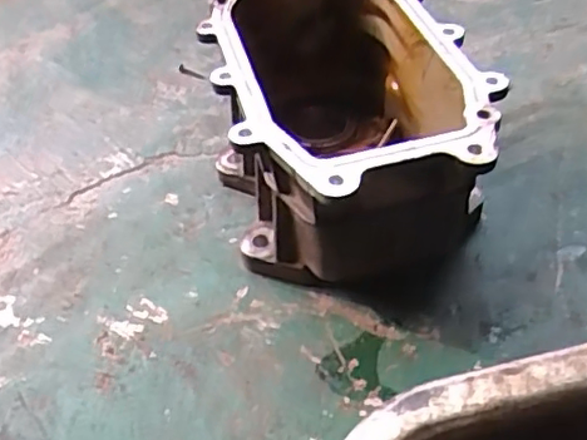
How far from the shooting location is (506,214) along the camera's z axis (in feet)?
1.738

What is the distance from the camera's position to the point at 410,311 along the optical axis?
18.57 inches

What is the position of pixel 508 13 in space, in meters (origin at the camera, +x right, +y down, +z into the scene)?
(0.220, -0.212, 0.724)

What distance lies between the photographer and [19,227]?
21.77 inches

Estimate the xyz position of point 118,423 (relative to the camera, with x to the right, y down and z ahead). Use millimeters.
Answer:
(-105, 122, 428)

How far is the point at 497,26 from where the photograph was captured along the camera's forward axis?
71.9 cm

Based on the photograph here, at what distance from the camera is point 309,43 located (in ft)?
1.943

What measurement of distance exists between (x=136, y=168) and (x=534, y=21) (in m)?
0.444

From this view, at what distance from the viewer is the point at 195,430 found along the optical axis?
1.381ft

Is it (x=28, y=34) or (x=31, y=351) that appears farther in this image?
(x=28, y=34)

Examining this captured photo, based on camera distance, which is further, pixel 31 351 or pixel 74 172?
pixel 74 172

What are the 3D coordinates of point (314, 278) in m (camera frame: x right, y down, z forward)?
(0.014, 0.040, 0.483)

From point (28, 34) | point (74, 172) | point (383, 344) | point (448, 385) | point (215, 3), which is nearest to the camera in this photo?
point (448, 385)

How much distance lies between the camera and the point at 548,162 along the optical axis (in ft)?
1.906

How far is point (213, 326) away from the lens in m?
0.474

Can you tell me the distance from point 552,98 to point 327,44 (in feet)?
0.718

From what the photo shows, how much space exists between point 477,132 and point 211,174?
0.809 feet

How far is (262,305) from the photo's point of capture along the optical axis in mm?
482

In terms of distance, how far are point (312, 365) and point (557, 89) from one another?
37.8cm

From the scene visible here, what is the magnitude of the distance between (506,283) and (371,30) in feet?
0.778

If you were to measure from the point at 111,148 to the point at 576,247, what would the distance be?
387 mm

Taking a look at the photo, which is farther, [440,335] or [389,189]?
[440,335]

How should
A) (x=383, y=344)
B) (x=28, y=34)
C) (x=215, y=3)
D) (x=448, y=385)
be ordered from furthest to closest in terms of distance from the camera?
(x=28, y=34), (x=215, y=3), (x=383, y=344), (x=448, y=385)
